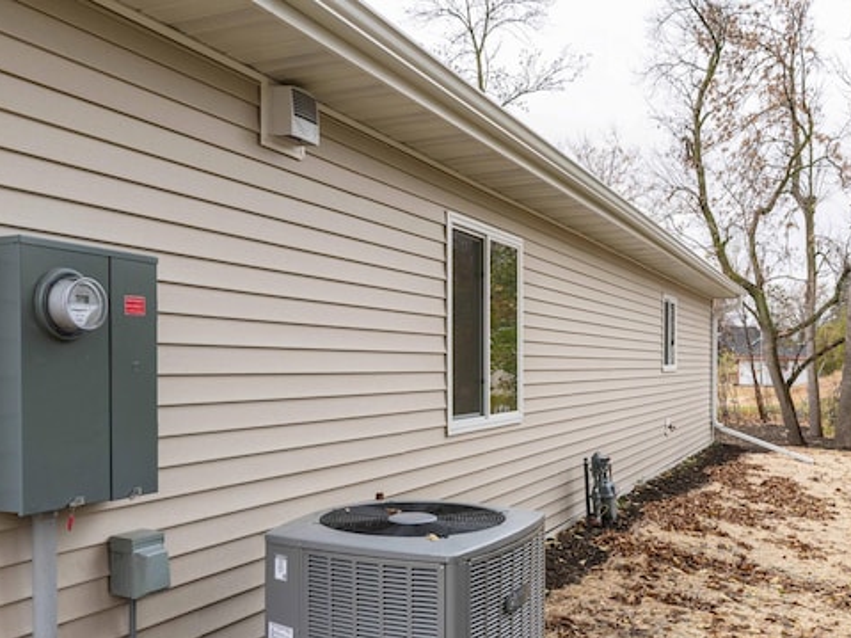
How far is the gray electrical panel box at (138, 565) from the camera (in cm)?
262.7
